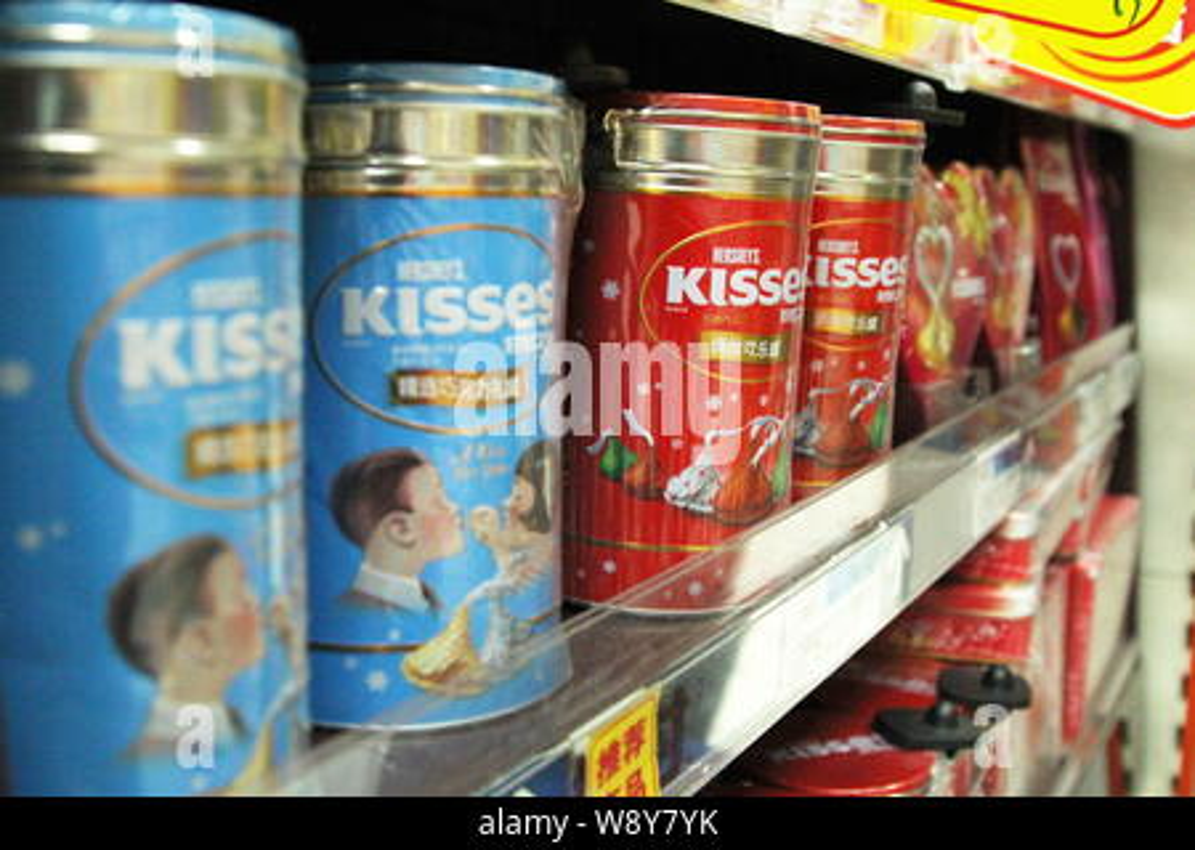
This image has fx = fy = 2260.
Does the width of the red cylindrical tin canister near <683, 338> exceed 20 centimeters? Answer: no
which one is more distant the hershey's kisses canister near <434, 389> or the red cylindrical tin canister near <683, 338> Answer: the red cylindrical tin canister
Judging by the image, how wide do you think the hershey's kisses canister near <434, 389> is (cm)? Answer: approx. 7 centimeters
